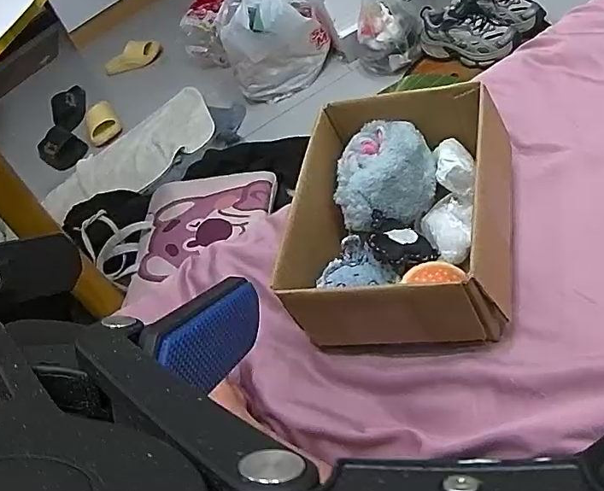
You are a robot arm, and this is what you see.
1. Relative to the surface at x=495, y=162, how far back does the surface at x=204, y=36 sit?
A) 2.061 metres B) 0.792 metres C) 1.278 metres D) 0.491 metres
C
2. What's the 3D distance the surface at x=577, y=436 to the surface at x=465, y=64?
A) 2.361 metres B) 1.161 metres C) 1.656 metres
B
3. I'd like the distance from the camera to the surface at x=577, y=436.
A) 0.378 metres B) 0.225 metres C) 0.634 metres
A
4. Where along the depth axis is the surface at x=427, y=374, counting from the camera?
A) 0.467 metres B) 0.143 metres C) 0.315 metres D) 0.212 metres
A
5. Depth-wise, which is further back, the surface at x=83, y=441 or the surface at x=384, y=61?
A) the surface at x=384, y=61 B) the surface at x=83, y=441
A
6. In the actual world, the surface at x=427, y=374 is how far from the surface at x=384, y=61?
A) 0.575 metres B) 1.134 metres C) 2.239 metres
B
7. What distance is the surface at x=465, y=64 from the camera at?
A) 2.379 metres B) 0.469 metres C) 0.806 metres D) 1.385 metres
D
8. How far is the surface at x=495, y=162 located from the surface at x=83, y=441?
A) 0.459 metres B) 0.973 metres
A
